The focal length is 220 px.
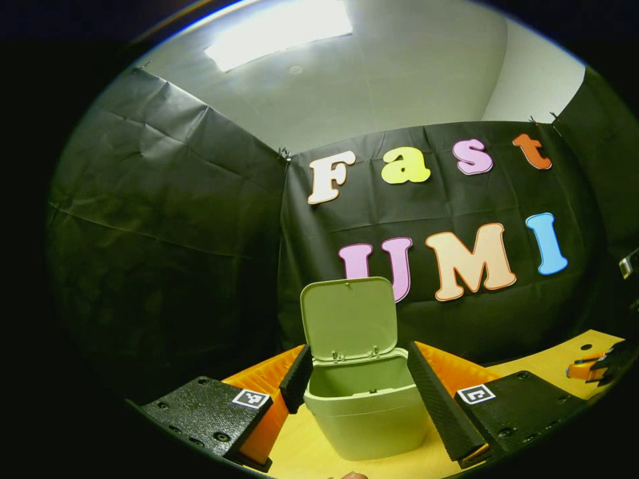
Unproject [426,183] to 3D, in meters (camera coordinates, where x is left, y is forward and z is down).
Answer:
(-0.452, 0.794, -0.279)

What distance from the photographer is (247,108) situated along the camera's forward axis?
1.727m

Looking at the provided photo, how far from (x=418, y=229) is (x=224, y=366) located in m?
0.982

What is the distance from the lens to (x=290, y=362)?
114 mm

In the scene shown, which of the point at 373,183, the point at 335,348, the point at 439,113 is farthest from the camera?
the point at 439,113

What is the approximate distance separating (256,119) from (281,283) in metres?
2.024

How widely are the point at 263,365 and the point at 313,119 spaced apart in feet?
7.899

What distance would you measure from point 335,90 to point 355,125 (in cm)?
56.5

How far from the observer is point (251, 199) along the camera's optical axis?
0.898m

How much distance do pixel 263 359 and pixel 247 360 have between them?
10.7cm

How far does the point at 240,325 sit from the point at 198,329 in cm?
20.8

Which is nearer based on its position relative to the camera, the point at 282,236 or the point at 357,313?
the point at 357,313

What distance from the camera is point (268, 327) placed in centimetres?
89.0

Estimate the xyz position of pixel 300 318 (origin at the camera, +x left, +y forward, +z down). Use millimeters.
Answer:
(102, 937, 422)

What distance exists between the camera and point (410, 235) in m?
0.767

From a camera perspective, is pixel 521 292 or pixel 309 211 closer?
pixel 521 292

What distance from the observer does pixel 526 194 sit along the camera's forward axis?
0.540m

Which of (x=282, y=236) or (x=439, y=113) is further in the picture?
(x=439, y=113)

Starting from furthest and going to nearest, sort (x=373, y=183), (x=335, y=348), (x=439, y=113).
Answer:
1. (x=439, y=113)
2. (x=373, y=183)
3. (x=335, y=348)

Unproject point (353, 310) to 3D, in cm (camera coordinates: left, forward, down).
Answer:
(-6.1, 38.2, 15.6)

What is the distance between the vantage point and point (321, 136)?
87.09 inches

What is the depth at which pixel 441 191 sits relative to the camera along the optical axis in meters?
0.753

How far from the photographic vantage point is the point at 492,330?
52.3 centimetres
